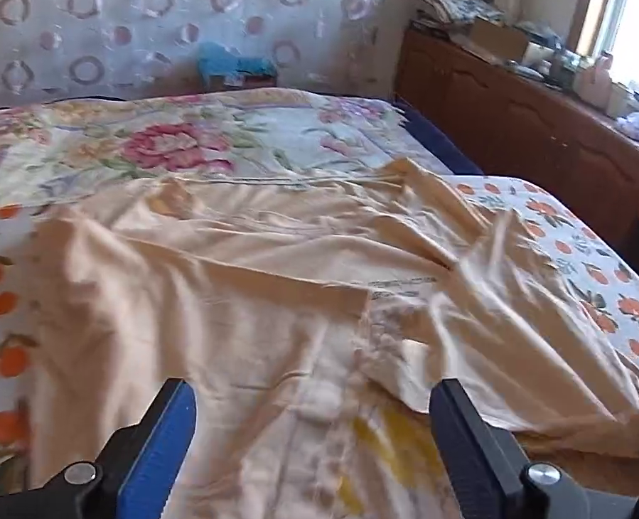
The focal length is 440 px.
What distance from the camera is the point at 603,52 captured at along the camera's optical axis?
1.37m

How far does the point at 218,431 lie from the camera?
0.18 metres

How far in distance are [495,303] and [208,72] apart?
5.870 ft

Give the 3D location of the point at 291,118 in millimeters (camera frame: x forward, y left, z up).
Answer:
(1227, 81, 408)

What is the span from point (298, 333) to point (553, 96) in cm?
157.0

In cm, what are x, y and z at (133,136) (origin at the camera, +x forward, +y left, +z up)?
(101.3, 46.8, 31.6)

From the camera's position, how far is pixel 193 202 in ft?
1.04

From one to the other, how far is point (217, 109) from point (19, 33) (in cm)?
112.1

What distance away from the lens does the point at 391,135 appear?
1.26 metres

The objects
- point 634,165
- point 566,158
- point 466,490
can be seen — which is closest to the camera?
point 466,490

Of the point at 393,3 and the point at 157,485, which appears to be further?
the point at 393,3

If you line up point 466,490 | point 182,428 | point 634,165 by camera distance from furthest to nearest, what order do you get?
point 634,165 > point 182,428 > point 466,490

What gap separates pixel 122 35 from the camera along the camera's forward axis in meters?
1.58

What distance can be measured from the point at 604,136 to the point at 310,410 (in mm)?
1467

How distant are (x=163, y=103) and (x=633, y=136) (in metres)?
1.52

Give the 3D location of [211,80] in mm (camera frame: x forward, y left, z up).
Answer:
(1735, 456, 767)

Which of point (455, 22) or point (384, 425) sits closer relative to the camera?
point (384, 425)

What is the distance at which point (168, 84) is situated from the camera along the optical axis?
5.911 ft

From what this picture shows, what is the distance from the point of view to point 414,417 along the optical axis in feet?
0.69

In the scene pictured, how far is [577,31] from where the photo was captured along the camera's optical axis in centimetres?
153.6

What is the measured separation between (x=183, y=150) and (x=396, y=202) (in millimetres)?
743

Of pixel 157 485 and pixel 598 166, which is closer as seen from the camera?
pixel 157 485

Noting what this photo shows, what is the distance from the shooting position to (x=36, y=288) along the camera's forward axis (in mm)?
226
